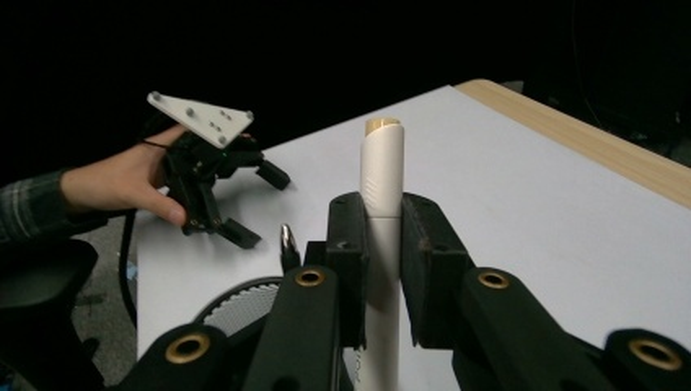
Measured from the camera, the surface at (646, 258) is 303 mm away.
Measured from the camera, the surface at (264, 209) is 416 mm away.
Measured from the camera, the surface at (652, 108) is 1332 mm away.
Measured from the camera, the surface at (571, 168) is 401 mm away.
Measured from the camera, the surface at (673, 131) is 1306 mm away.
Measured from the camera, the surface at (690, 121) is 1266 mm away.
